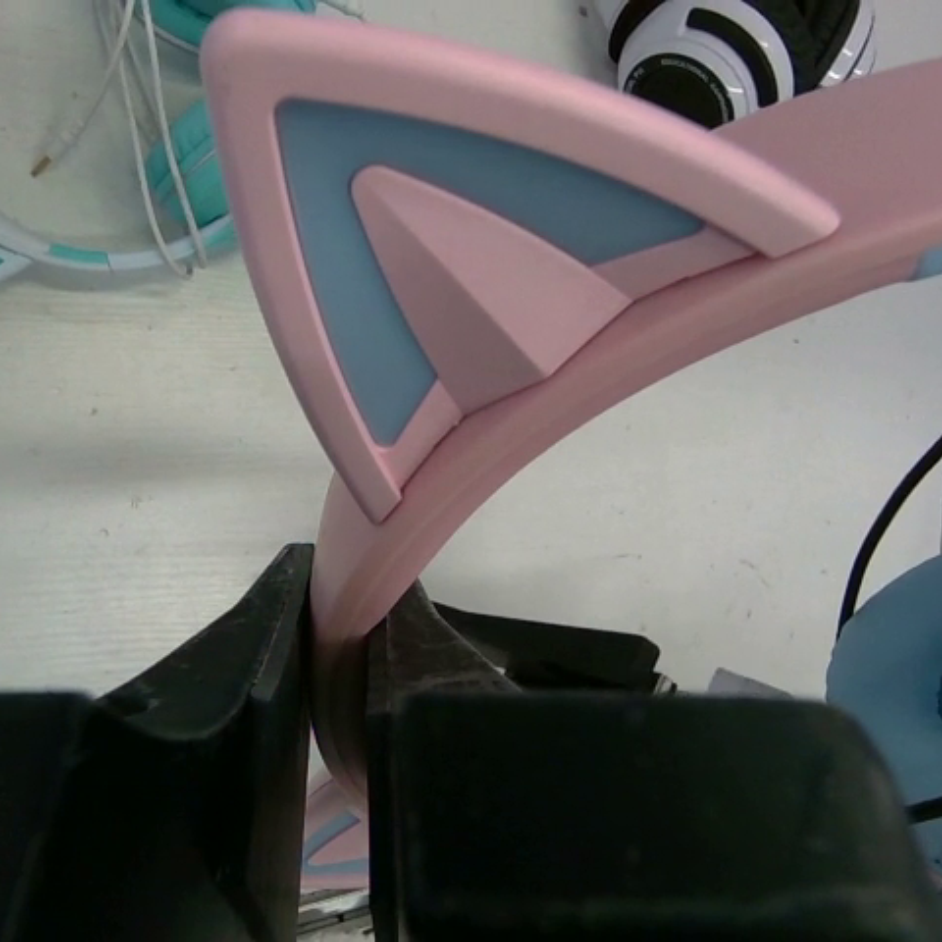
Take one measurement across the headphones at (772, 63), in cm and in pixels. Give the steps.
Actual size ≈ 14.0 cm
Opposite edges: (617, 63), (872, 63)
Apparent size = 872 - 617 = 255 px
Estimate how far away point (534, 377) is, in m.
0.075
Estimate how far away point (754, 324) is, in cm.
6.8
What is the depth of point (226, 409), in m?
0.373
